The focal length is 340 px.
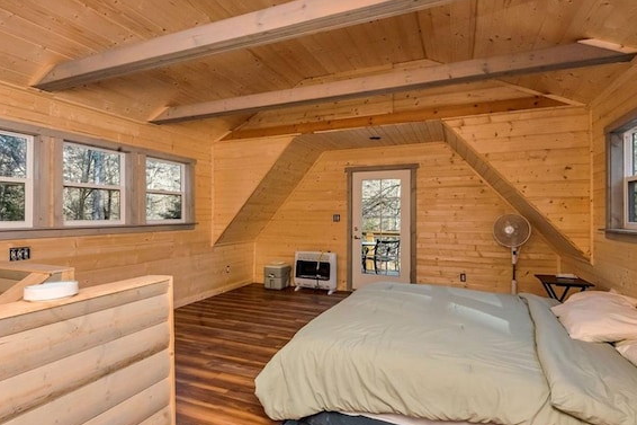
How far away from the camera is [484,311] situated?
244 cm

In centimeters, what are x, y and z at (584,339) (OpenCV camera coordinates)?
(151, 72, 192)

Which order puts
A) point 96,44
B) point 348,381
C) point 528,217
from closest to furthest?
point 348,381 → point 96,44 → point 528,217

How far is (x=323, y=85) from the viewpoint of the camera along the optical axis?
3.63 m

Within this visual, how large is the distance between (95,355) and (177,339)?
79.3 inches

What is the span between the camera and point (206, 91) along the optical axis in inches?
166

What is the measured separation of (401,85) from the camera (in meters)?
3.31

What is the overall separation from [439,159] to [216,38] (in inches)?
154

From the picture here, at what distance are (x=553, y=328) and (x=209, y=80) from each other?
4.04m

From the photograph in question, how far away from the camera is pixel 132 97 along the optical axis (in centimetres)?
381

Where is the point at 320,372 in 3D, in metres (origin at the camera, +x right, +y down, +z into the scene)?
(0.01, 0.90, 1.88)

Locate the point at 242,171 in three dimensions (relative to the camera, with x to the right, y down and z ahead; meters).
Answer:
(-1.16, -0.61, 5.13)

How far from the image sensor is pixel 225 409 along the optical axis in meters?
2.24

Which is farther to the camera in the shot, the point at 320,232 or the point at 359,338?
the point at 320,232

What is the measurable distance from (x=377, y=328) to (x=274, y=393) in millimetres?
738

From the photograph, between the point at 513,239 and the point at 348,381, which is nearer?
the point at 348,381

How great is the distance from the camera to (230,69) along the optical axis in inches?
155

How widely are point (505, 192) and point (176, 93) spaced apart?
4356 mm

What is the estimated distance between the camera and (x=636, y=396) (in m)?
1.40

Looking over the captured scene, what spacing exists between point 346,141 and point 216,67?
2177 mm

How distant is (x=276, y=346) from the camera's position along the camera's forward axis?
3.31 m

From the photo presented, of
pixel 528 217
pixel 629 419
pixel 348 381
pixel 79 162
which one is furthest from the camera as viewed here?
pixel 528 217

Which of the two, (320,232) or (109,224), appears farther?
(320,232)
